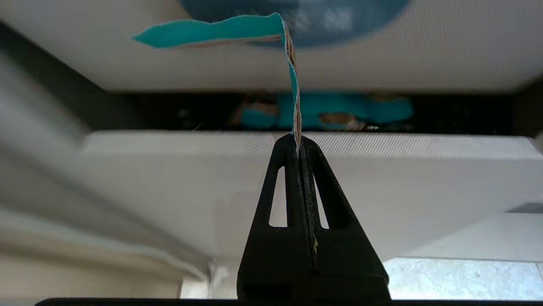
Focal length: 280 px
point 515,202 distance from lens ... 23.8 centimetres
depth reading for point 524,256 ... 61.6 centimetres
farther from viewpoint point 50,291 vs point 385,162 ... point 50,291
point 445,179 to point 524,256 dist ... 63.9 centimetres
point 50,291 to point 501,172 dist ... 44.7 centimetres
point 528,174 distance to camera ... 19.1 centimetres
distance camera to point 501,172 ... 19.1 centimetres
